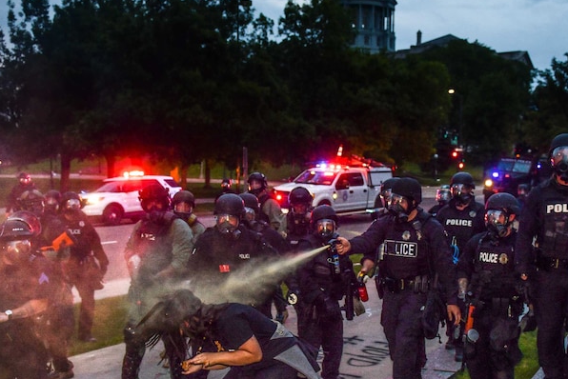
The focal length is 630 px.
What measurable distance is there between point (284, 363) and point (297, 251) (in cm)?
195

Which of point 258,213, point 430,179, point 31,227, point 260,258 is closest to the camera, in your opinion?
point 31,227

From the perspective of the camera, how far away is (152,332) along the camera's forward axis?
4.15m

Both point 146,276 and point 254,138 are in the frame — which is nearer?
point 146,276

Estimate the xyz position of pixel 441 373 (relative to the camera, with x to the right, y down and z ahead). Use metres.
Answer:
(1.64, 1.92, 6.63)

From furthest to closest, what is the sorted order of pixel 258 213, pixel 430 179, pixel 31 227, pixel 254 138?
pixel 430 179, pixel 254 138, pixel 258 213, pixel 31 227

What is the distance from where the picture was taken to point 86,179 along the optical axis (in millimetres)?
56761

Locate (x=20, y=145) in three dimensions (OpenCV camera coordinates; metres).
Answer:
(-14.15, -2.39, 33.45)

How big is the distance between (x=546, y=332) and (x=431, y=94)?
38093mm

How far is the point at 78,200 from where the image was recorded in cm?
736

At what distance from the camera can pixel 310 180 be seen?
2285 centimetres

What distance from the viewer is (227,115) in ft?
93.6

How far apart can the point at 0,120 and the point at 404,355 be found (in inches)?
1425

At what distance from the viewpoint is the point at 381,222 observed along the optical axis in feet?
18.9

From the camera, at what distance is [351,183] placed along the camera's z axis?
23262 millimetres

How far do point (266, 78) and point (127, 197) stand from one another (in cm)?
1160

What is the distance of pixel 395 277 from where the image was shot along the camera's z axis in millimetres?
5525

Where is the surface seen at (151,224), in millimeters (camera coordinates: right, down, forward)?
(-1238, 323, 5834)

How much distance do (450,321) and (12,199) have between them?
8345mm

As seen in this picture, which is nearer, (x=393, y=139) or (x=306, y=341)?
(x=306, y=341)

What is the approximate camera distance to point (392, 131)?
3776 centimetres

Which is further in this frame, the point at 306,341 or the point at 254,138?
the point at 254,138

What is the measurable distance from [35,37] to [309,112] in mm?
15890
